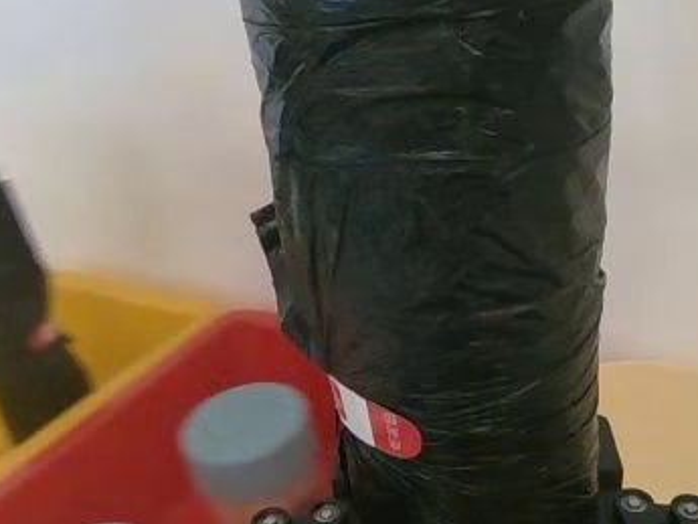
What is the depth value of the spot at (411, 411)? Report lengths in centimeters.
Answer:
12.6 cm
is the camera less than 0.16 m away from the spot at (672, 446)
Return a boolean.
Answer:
false
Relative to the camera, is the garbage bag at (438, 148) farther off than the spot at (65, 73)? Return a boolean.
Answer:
false
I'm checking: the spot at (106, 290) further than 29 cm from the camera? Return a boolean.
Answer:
true
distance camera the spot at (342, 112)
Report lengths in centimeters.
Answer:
10.5 cm
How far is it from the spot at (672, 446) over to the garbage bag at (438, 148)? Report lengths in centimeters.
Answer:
26.9 cm
